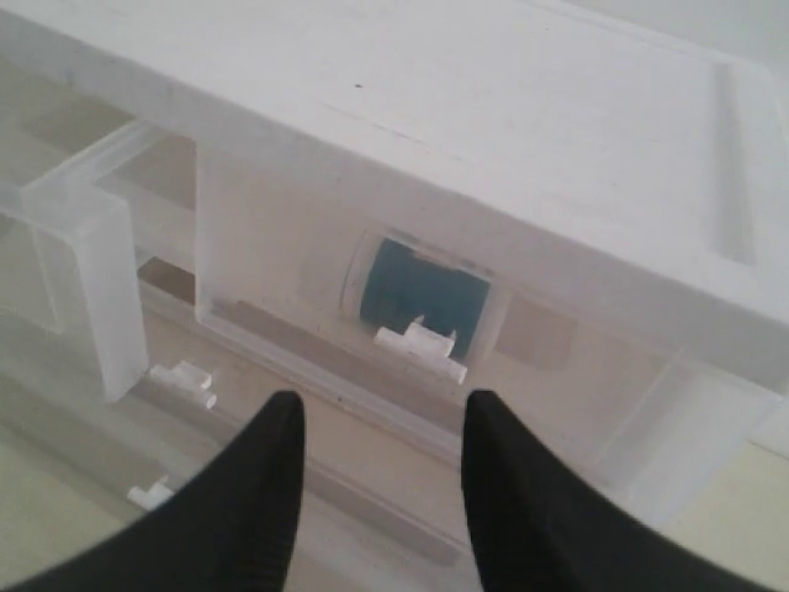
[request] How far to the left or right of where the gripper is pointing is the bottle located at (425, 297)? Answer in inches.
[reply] 0.5 in right
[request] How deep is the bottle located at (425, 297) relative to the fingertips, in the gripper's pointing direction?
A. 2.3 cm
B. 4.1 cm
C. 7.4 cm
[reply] C
